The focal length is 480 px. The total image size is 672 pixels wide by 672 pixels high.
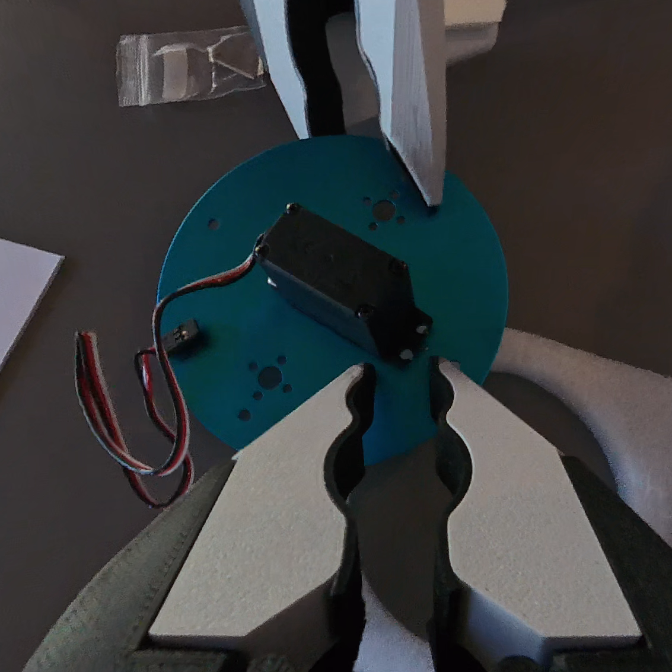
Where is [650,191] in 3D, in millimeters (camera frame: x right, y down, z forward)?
(132, -58, 192)

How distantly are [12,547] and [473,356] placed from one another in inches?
6.57

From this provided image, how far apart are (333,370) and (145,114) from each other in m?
0.158

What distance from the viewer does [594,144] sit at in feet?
0.673

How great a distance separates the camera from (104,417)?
15.2cm

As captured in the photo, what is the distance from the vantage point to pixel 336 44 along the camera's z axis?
0.664 ft

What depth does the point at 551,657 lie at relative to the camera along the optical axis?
5.3 cm

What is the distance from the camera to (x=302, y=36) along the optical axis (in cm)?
19.1

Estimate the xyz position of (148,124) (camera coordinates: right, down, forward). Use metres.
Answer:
(-0.078, -0.087, 0.240)

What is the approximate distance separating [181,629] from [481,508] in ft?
0.161

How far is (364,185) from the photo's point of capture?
0.179 m

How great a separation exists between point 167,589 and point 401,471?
10.2 centimetres

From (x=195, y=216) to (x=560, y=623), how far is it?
17.1 centimetres

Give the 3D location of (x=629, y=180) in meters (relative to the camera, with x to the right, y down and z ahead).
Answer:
(0.124, -0.063, 0.196)

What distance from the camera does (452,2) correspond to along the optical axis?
6.46 inches

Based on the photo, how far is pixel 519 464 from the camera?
0.086 meters

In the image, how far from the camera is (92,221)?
0.729 feet

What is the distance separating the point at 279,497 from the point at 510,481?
0.042 m
